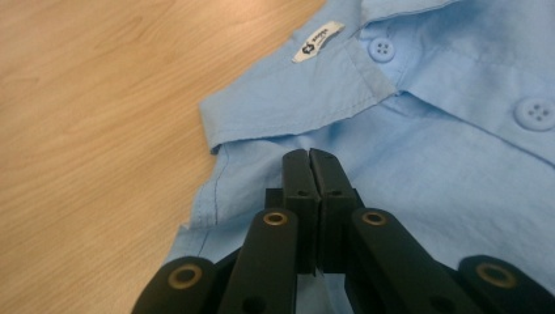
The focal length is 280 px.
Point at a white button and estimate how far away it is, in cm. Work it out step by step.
Pixel: (534, 110)
Edge pixels: (534, 98), (534, 130)
Span in the image = 130 - 98 = 32 px
Actual span ≈ 1.2 cm
Distance from the camera = focal length · actual span / span in the image = 280 · 1.2 / 32 = 10.5 cm
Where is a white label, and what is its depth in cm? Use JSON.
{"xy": [331, 28], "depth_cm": 15.8}
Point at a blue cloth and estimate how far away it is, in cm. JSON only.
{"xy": [448, 160], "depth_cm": 9.9}
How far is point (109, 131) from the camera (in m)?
0.152
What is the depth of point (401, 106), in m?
0.122
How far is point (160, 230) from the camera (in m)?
0.127
